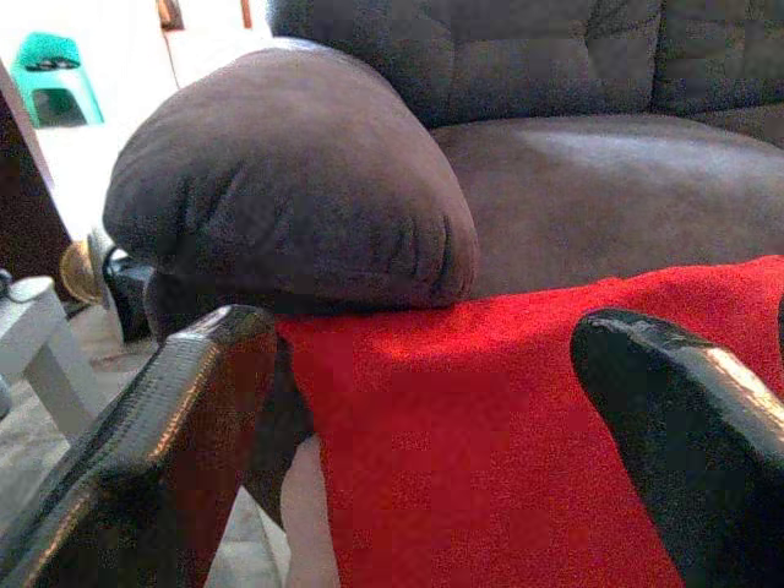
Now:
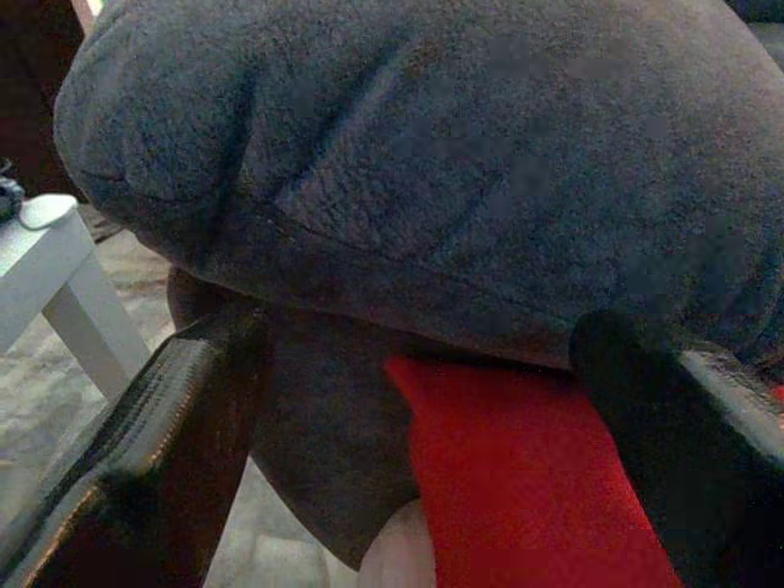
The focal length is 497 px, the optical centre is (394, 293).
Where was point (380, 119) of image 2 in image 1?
[237, 192]
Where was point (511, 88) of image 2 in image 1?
[284, 177]
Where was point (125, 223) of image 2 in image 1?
[133, 249]
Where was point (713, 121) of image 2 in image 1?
[367, 180]
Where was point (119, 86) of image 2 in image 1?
[135, 191]
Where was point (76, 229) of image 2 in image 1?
[53, 302]
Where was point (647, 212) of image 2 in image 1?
[347, 216]
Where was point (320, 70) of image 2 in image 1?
[212, 178]
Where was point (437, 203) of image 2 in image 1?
[264, 221]
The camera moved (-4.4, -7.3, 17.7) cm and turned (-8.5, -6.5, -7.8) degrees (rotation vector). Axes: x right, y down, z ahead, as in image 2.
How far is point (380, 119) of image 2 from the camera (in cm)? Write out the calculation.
In image 1: (237, 192)
Lens distortion: small
Corrected for the turn = (237, 192) rotated by (8.5, 6.5, 7.8) degrees = (312, 99)
Disparity in x = 312 - 380 = -68 px
Pixels from centre = 312 - 394 = -82 px
Depth = (focal length * move right - pixels from centre * move ahead) / disparity = (497 * (-4.4) - (-82) * 17.7) / (-68) = (-2186.8 - (-1451.4)) / (-68) = -735.4 / (-68) = 10.8 cm
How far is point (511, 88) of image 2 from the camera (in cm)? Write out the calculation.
In image 1: (284, 177)
Lens distortion: small
Corrected for the turn = (284, 177) rotated by (8.5, 6.5, 7.8) degrees = (360, 88)
Disparity in x = 360 - 511 = -151 px
Pixels from centre = 360 - 394 = -34 px
Depth = (focal length * move right - pixels from centre * move ahead) / disparity = (497 * (-4.4) - (-34) * 17.7) / (-151) = (-2186.8 - (-601.8)) / (-151) = -1585 / (-151) = 10.5 cm
